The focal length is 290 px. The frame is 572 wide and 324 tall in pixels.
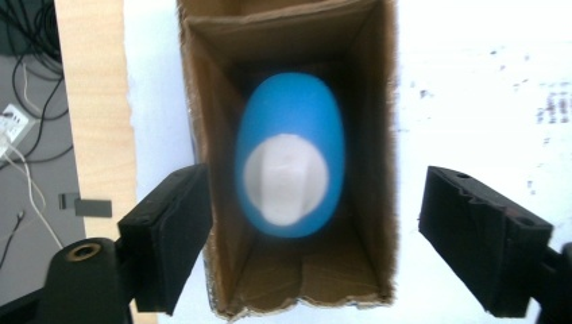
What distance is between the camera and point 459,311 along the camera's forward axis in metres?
0.32

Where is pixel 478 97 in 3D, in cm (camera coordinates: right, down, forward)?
(19.4, -6.4, 29.1)

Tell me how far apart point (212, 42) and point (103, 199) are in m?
0.26

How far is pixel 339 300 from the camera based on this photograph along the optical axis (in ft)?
0.45

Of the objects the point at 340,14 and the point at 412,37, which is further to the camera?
the point at 412,37

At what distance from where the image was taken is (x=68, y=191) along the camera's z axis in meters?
0.92

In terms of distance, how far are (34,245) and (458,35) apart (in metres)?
1.25

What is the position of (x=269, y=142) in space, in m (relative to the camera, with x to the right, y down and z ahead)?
(-0.006, -0.008, 0.116)

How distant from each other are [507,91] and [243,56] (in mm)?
265

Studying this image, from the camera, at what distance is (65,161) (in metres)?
0.91

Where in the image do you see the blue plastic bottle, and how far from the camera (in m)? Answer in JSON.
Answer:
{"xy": [290, 154], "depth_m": 0.111}

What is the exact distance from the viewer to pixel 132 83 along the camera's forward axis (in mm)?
299

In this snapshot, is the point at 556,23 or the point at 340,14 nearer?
the point at 340,14

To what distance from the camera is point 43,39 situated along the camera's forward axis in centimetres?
83.5

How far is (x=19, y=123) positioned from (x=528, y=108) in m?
1.22

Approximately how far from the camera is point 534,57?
0.28 m

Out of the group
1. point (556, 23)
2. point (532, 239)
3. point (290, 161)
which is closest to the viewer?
point (532, 239)

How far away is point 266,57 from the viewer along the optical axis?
0.22m

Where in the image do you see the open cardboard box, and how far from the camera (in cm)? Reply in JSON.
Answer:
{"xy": [381, 135], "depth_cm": 14.9}
